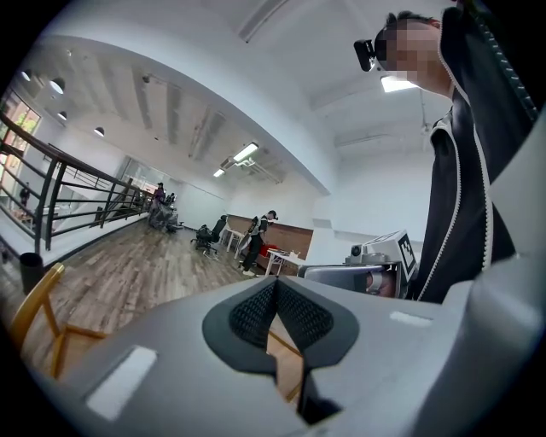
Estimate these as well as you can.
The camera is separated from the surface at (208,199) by 5.59 metres.
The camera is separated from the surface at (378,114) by 1.44 metres.
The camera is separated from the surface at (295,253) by 2.87 metres.
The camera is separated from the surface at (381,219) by 1.72 metres.
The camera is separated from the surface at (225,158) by 4.60 metres.
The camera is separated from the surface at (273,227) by 3.66 metres.
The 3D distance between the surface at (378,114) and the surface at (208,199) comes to 6.41 metres.
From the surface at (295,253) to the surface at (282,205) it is 1.40 metres.
